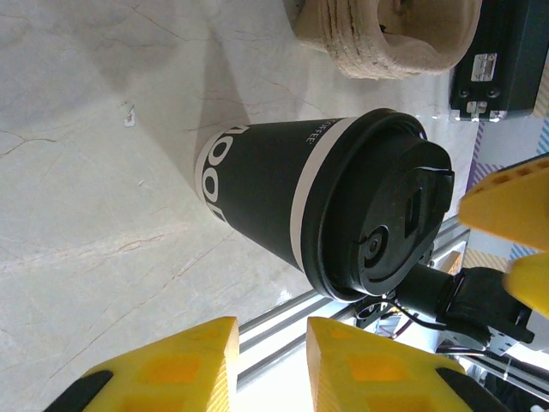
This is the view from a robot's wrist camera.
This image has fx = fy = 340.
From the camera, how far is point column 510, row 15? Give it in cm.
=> 39.0 cm
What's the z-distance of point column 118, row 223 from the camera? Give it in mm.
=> 186 mm
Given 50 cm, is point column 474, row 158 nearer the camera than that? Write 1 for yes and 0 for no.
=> 0
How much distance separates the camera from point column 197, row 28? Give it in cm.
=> 19.1 cm
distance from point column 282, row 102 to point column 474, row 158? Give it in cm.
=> 56.3 cm
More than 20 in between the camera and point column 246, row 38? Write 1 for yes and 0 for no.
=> 0
